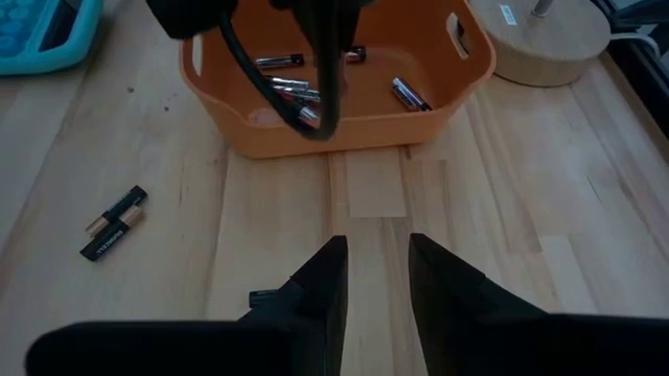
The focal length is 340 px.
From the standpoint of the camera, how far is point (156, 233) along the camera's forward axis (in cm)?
23.3

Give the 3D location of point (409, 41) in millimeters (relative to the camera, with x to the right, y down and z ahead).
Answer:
(69, -141, 320)

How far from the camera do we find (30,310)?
0.669 feet

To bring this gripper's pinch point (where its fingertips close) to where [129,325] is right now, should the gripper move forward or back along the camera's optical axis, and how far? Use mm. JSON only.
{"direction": "back", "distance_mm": 73}

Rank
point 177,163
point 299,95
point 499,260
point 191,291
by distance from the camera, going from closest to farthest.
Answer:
point 191,291, point 499,260, point 177,163, point 299,95

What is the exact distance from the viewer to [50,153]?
260mm

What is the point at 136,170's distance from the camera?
256mm

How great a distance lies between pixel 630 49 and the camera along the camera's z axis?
0.339 m

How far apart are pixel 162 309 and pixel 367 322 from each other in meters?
0.127

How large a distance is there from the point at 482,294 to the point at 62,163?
1.006ft

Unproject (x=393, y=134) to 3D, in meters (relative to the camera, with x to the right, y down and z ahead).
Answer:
(0.042, -0.042, 0.253)

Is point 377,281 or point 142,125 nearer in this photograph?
point 377,281

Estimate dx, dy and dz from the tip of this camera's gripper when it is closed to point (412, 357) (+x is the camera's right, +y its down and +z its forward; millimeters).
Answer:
(35, 82, 94)

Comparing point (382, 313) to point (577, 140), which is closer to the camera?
point (382, 313)

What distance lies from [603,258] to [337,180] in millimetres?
202

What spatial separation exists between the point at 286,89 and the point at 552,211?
23.4 cm

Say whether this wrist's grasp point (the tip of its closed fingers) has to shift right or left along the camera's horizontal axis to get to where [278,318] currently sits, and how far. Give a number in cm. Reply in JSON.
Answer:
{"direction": "left", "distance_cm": 2.1}

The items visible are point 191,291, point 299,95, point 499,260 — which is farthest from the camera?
point 299,95

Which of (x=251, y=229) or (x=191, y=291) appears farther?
(x=251, y=229)

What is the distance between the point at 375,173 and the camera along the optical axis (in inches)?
10.53

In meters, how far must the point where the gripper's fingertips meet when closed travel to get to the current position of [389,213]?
0.145

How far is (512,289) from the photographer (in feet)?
0.746

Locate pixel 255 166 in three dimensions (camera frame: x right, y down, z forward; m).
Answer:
(-0.063, -0.018, 0.264)

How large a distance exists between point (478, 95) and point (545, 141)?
7.2cm

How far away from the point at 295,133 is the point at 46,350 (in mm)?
203

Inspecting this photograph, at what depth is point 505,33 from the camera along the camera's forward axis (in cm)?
31.4

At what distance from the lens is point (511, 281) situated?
23.0cm
